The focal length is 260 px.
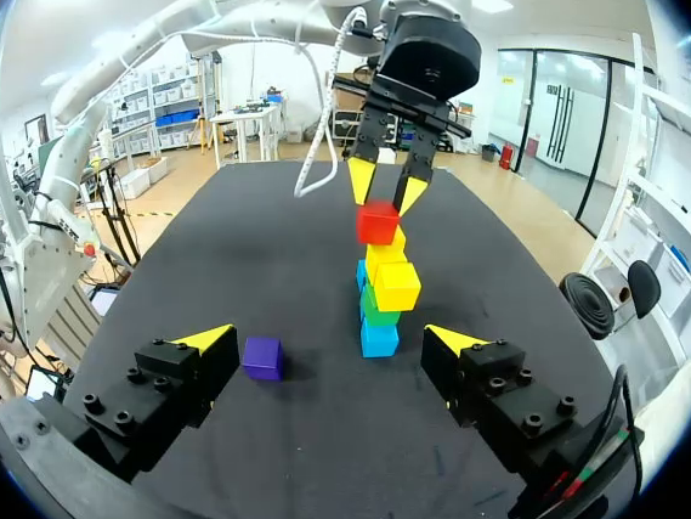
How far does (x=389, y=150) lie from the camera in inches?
97.65

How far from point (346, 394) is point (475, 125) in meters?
5.194

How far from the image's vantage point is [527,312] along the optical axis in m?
0.285

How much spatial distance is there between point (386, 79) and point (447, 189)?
1.549 feet

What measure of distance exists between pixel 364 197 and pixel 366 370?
0.158 metres

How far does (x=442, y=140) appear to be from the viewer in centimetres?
390.9

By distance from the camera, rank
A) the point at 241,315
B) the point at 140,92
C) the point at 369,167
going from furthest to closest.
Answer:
the point at 140,92, the point at 241,315, the point at 369,167

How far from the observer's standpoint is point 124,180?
2017 mm

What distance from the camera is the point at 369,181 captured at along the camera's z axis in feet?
0.662

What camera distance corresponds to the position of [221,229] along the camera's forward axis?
396 millimetres

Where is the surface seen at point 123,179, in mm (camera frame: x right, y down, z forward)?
(-2601, -874, 2049)

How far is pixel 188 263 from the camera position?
323 mm

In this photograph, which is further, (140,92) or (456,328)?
(140,92)

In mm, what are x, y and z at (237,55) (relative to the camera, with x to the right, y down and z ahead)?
(-1740, -3254, 2882)

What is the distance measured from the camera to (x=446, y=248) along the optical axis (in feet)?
1.288

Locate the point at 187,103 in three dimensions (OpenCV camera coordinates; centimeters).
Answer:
(-273.0, -262.9, 320.0)

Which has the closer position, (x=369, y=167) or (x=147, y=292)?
(x=369, y=167)

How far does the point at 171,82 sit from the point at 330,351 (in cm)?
493.8

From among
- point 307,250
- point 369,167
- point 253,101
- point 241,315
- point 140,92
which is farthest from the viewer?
point 140,92

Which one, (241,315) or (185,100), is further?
(185,100)

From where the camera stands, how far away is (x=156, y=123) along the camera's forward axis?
314.0 centimetres

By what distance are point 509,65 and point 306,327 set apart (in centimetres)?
540.2

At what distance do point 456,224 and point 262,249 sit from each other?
0.349 metres
